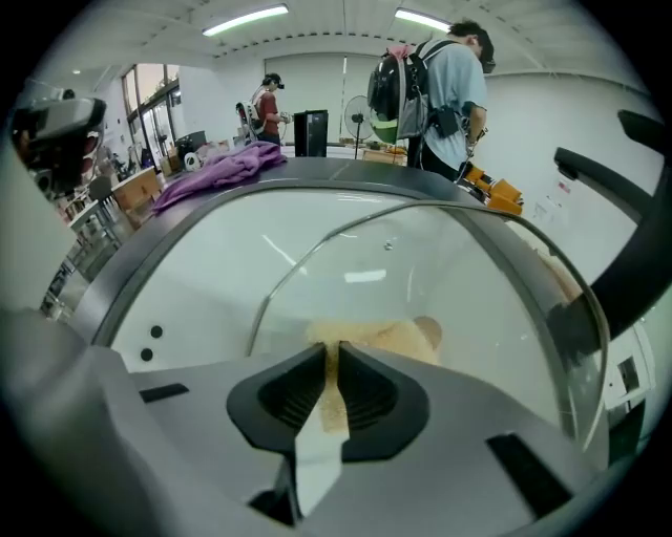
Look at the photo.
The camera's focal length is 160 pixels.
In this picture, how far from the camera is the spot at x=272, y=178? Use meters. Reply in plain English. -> It's 0.186 m away.
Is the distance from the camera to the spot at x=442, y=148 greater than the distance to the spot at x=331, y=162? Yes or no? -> yes
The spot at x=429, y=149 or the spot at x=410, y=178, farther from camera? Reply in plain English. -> The spot at x=429, y=149 lies farther out.
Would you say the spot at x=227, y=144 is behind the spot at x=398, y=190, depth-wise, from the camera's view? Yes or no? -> yes
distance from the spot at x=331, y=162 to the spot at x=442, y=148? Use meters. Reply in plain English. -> Straight line: 0.656 m.
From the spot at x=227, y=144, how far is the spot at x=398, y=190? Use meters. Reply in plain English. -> ~5.103 m
